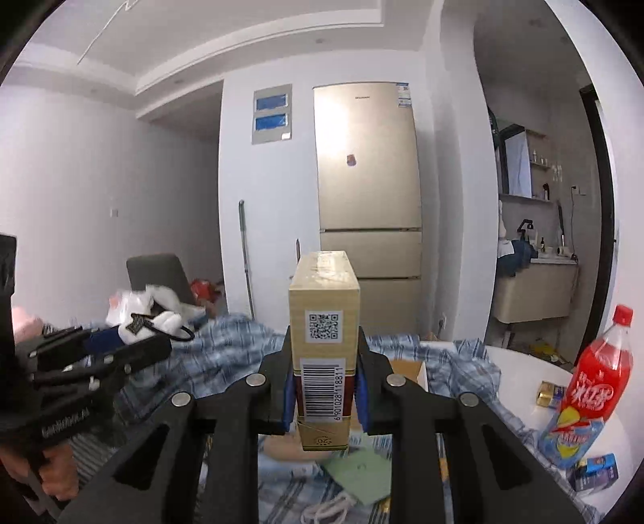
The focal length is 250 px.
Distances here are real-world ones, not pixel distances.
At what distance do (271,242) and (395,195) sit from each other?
103.0cm

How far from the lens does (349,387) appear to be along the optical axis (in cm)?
8.5

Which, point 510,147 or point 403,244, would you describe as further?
point 510,147

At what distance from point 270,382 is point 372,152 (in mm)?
1248

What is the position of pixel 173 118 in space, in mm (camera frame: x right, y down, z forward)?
(-1829, -1858, 2236)

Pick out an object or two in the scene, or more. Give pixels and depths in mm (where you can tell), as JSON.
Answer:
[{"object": "blue plaid cloth", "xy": [226, 343], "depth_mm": 518}, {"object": "upright tan carton", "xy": [324, 322], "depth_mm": 78}, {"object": "red bottle", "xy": [599, 370]}]

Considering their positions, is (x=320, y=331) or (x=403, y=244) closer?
(x=320, y=331)

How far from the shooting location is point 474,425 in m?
0.051

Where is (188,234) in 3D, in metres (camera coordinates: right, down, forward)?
(-1.817, -0.473, 3.016)

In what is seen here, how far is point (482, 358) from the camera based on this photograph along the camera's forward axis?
42.3cm

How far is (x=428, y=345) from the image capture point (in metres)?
0.525

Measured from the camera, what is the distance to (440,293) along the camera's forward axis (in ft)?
5.215

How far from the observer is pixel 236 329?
59.0 centimetres

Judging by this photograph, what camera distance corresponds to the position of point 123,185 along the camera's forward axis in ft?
6.195

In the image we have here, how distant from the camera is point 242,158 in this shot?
1.758 m

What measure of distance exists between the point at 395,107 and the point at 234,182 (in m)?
1.329

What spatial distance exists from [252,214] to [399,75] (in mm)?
1624

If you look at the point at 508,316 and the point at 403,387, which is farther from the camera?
the point at 508,316
